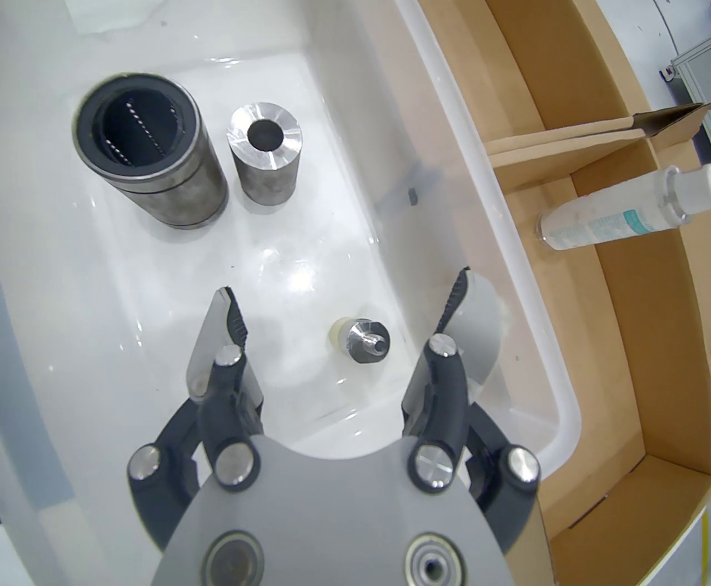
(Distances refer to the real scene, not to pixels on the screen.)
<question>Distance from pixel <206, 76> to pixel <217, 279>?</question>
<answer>14.3 centimetres</answer>
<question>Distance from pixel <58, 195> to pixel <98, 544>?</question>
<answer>21.4 centimetres</answer>
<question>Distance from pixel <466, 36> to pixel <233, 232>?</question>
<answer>28.6 centimetres</answer>
